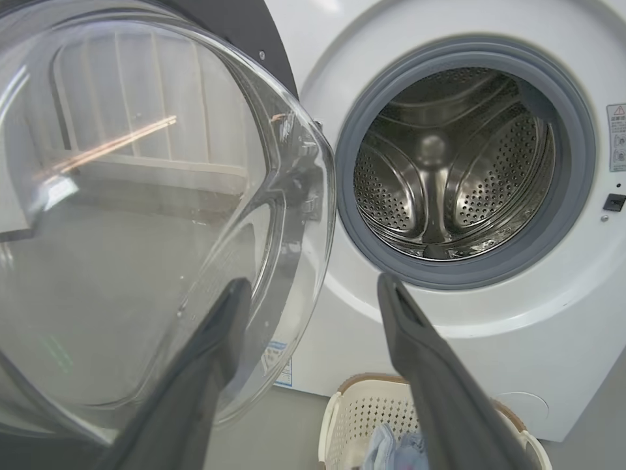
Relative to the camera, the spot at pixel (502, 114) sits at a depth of 620 millimeters.
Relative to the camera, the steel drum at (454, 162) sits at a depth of 686 millimeters.
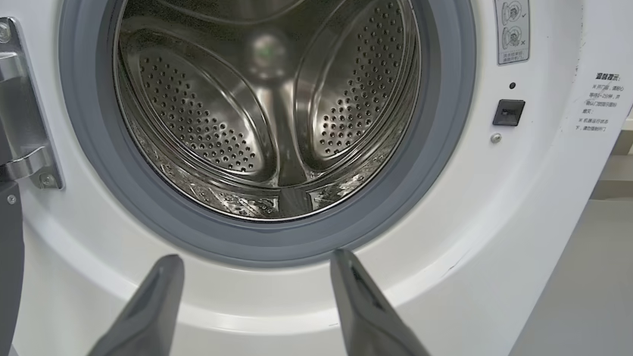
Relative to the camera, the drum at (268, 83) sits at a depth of 592 millimeters.
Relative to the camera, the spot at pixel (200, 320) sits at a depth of 377 millimeters.
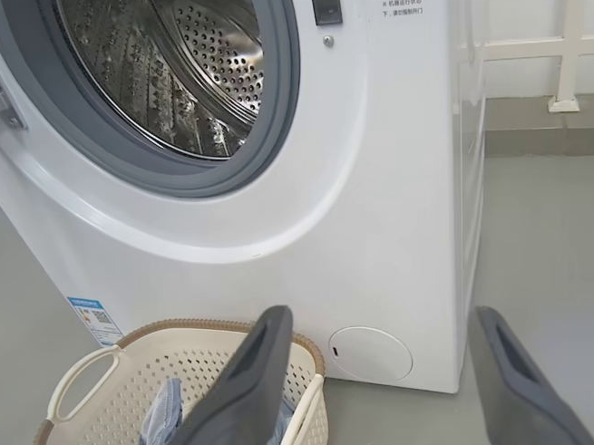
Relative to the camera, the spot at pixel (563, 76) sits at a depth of 972 millimeters.
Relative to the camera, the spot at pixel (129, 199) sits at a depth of 553 millimeters.
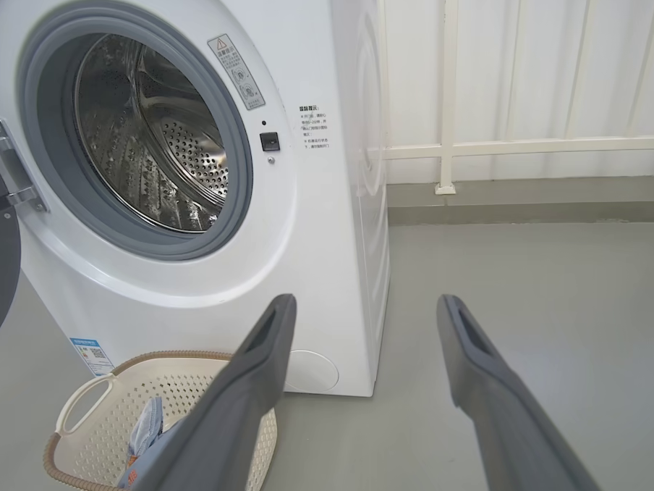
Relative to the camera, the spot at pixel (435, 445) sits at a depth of 525 millimeters.
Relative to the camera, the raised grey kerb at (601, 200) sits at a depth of 992 millimeters.
